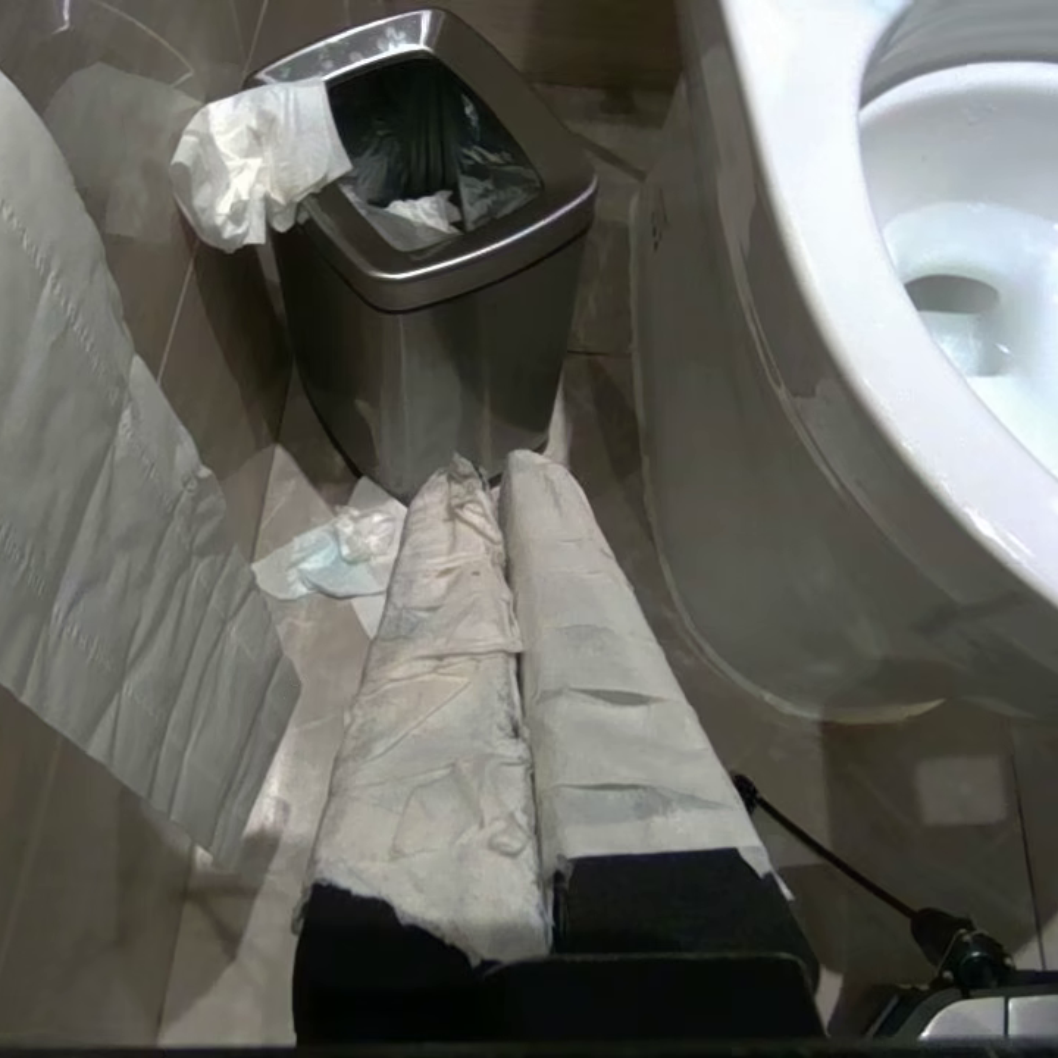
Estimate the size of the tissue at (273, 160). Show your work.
Actual size ≈ 10.5 cm
Edges: (174, 193), (338, 139)
Size in pixels = sqrt((338 - 174)^2 + (193 - 139)^2) = 173 px
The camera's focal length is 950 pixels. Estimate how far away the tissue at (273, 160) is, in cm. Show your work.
Distance from the camera = focal length * actual size / size in pixels = 950 * 10.5 / 173 = 57.7 cm
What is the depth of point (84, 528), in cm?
24.3
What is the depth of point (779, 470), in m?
0.57
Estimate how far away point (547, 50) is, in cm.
103.7
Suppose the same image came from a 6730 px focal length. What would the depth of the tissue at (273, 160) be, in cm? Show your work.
Distance from the camera = focal length * actual size / size in pixels = 6730 * 10.5 / 173 = 408.5 cm
